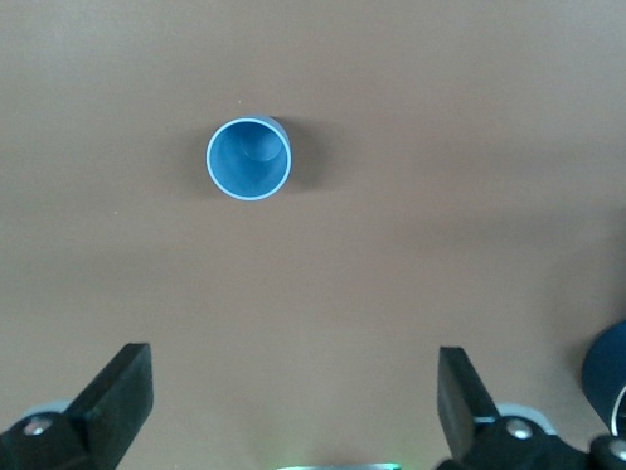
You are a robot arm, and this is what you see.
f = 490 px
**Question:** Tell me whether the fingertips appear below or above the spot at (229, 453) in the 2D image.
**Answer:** Above.

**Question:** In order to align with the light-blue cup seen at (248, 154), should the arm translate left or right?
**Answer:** Left.

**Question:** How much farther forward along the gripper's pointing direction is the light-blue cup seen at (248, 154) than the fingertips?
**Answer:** 16.0in.

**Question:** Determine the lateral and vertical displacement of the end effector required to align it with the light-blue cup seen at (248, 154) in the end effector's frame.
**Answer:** Left: 3.2in, up: 1.7in.

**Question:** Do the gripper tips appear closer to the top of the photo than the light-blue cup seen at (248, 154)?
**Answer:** No.

